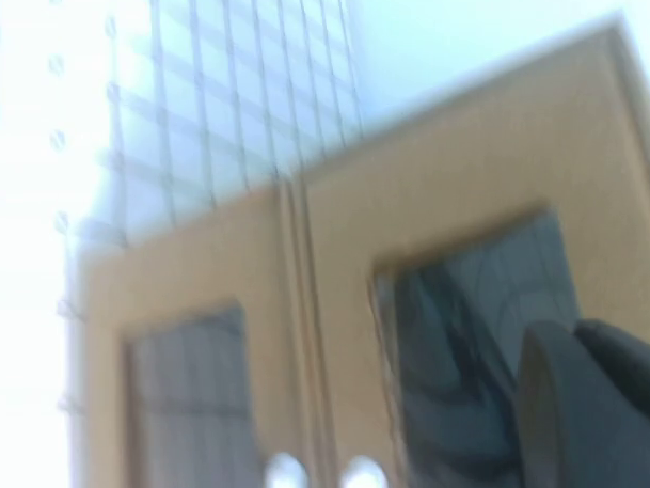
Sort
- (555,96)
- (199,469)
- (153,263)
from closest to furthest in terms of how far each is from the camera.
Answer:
1. (555,96)
2. (199,469)
3. (153,263)

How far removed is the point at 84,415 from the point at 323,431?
15.2cm

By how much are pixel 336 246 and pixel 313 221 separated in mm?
17

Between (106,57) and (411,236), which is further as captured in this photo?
(106,57)

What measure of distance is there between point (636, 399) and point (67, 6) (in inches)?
16.96

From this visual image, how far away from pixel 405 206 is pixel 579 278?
6.7cm

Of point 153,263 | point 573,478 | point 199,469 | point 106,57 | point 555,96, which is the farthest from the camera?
point 106,57

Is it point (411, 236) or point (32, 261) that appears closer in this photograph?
point (411, 236)

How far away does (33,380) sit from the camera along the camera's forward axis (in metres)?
0.32

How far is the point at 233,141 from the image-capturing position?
516 mm

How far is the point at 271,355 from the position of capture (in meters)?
0.27

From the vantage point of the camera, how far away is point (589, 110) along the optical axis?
8.05 inches

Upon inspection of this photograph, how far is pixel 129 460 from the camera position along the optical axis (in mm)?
306

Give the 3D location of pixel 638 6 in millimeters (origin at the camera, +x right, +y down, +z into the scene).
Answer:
(271, -205, 564)

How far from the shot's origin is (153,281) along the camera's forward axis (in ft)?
1.05

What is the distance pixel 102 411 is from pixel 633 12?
0.53 m

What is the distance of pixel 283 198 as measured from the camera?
0.915 ft

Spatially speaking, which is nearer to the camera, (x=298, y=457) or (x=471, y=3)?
(x=298, y=457)

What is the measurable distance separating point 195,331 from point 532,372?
0.704 ft

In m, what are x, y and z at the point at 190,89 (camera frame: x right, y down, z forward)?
(-0.102, -0.118, 0.493)

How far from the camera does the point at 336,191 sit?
0.26 meters

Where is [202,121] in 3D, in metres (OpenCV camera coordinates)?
(-0.094, -0.094, 0.494)

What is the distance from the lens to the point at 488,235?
21.8cm
